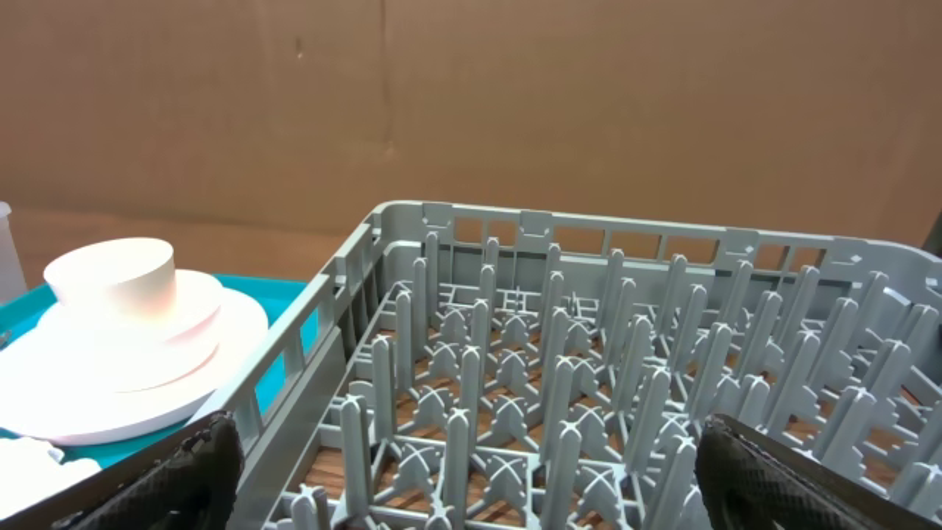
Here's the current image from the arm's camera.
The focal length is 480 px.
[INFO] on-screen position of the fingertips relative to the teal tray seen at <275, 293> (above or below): below
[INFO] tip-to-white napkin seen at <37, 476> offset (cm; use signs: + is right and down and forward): [-25, 15, 12]
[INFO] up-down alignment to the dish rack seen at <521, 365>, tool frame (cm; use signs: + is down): 15
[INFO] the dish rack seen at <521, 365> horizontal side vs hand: right
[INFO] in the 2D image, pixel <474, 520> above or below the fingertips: below
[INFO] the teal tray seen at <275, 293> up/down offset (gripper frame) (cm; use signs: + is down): 16
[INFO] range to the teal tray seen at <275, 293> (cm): 48
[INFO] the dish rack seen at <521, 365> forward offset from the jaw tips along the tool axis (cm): 22
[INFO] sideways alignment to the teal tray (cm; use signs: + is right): -19
